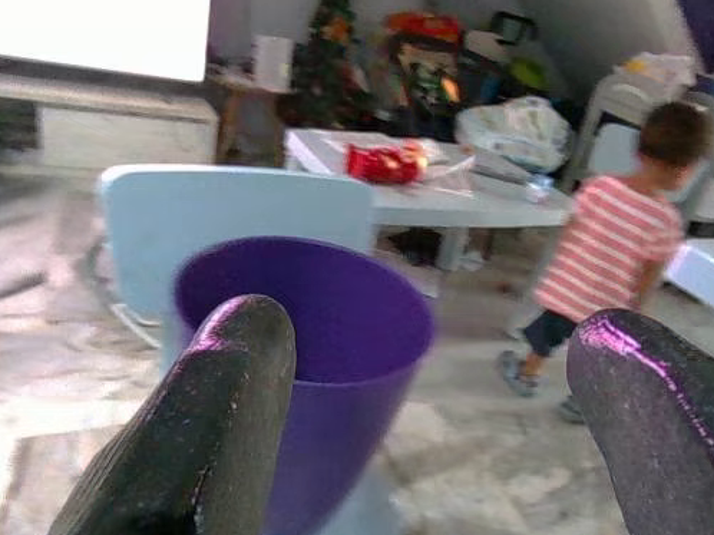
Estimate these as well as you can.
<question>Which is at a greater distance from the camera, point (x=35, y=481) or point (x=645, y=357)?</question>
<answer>point (x=35, y=481)</answer>
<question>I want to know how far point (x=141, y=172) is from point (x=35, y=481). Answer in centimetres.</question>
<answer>64.1 cm</answer>
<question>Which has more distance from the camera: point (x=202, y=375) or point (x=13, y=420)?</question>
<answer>point (x=13, y=420)</answer>
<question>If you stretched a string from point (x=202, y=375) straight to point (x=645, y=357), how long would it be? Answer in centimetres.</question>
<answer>5.8 cm</answer>
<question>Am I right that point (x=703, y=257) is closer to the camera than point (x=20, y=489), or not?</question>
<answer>yes</answer>
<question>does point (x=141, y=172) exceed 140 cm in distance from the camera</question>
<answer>no</answer>
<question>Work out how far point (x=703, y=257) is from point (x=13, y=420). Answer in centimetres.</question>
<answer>119.7 cm</answer>
